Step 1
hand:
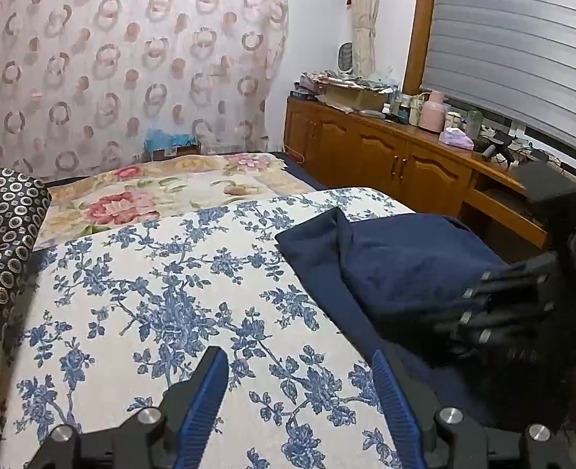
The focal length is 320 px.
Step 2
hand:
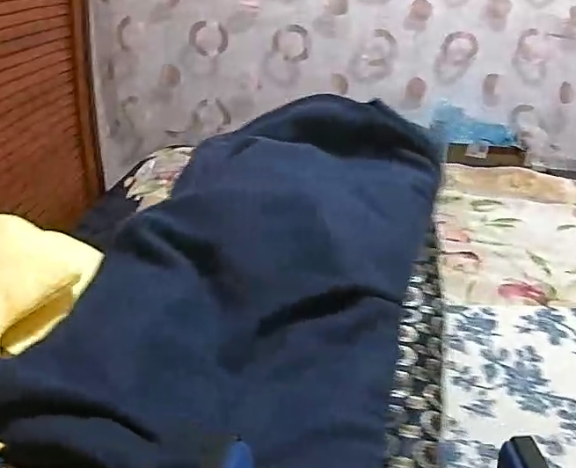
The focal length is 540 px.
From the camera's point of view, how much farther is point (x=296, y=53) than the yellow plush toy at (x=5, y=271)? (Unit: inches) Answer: 57.6 inches
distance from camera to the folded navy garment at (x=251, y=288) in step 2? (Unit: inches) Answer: 9.2 inches
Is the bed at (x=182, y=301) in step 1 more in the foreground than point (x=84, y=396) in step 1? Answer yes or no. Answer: No
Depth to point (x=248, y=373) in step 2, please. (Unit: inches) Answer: 8.2 inches
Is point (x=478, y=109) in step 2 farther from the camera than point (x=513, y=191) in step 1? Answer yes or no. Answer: Yes
